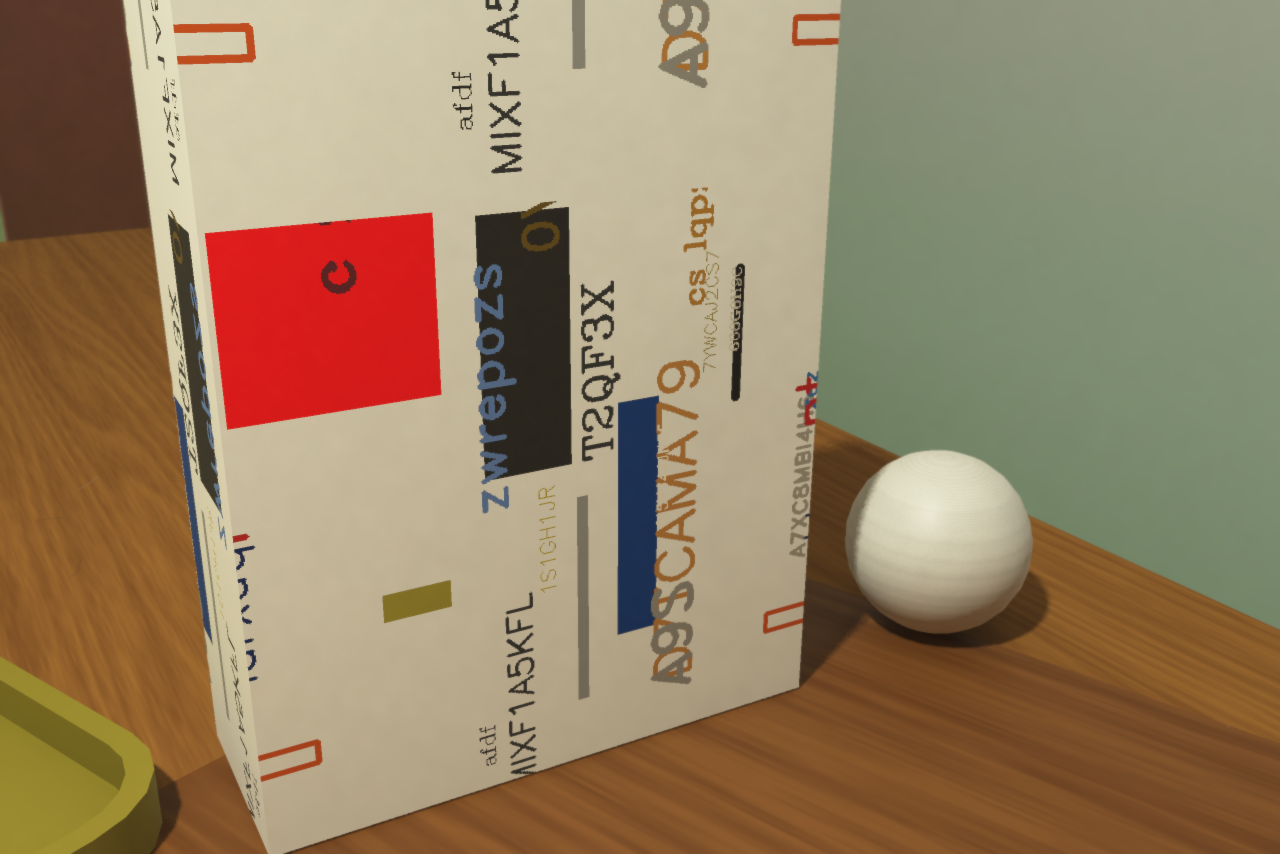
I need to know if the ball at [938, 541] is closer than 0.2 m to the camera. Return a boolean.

False

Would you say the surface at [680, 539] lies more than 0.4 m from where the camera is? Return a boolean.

False

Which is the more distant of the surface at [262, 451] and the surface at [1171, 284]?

surface at [1171, 284]

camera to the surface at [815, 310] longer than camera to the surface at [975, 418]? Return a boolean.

False

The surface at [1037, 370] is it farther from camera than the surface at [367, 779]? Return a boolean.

True

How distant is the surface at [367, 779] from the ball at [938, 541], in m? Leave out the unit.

0.172

